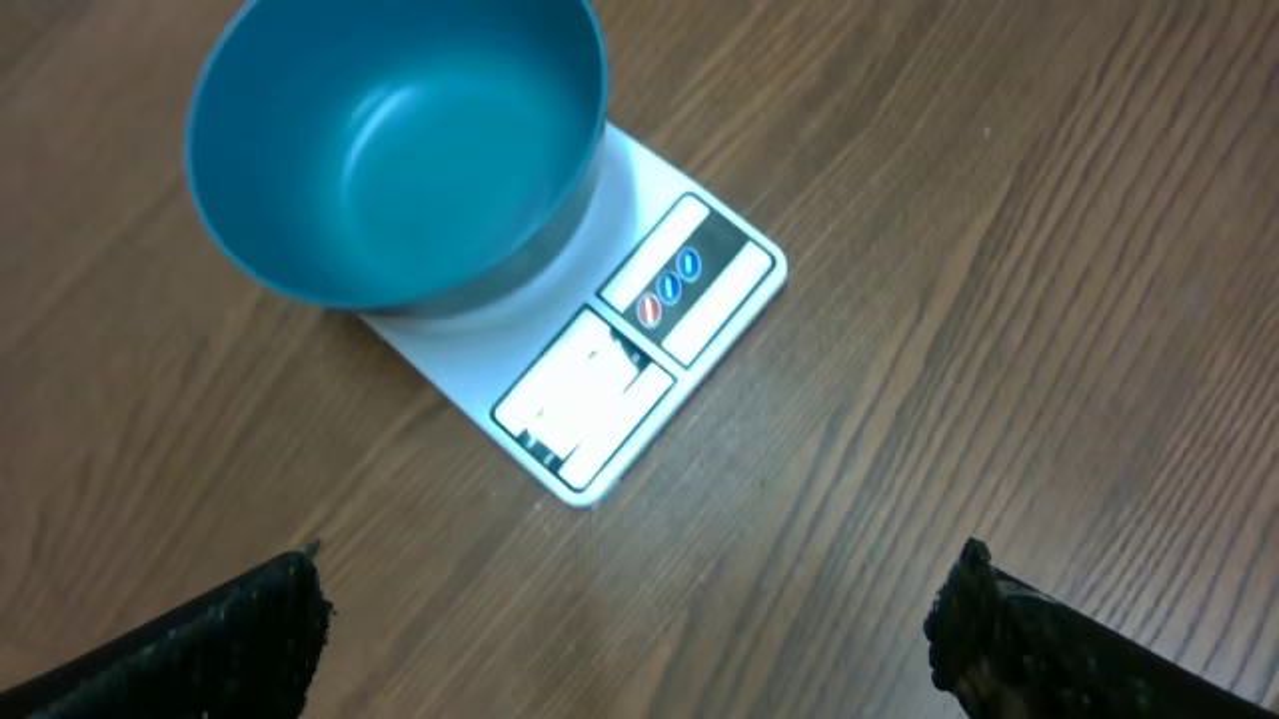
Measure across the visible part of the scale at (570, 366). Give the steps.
Real span ≈ 15.2 cm
Edge pixels: (472, 421), (688, 178)
Span in the image = sqrt((688 - 472)^2 + (421 - 178)^2) = 325 px
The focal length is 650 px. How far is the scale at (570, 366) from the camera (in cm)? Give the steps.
Distance = focal length * real span / span in the image = 650 * 15.2 / 325 = 30.4 cm
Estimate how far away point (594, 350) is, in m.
0.294
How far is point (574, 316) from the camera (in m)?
0.297
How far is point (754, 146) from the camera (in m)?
0.334
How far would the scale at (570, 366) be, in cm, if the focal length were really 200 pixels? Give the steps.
Distance = focal length * real span / span in the image = 200 * 15.2 / 325 = 9.4 cm
